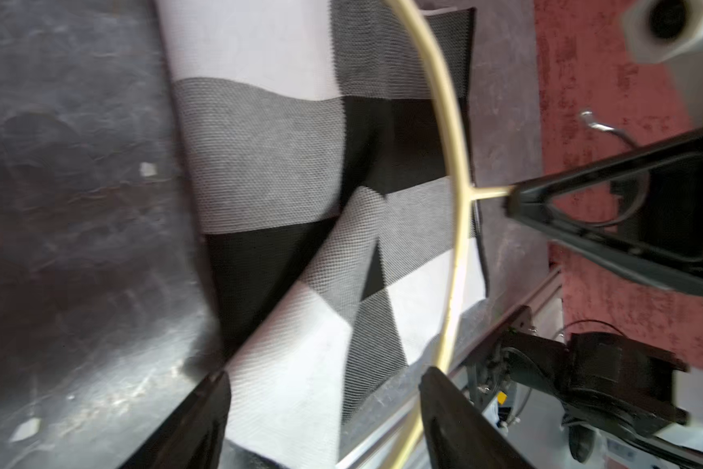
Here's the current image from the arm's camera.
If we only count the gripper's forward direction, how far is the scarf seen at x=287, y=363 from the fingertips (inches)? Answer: 1.4 in
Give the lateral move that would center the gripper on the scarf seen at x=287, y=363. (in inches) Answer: left 0.8 in
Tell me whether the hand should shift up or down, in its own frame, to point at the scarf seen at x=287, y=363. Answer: down
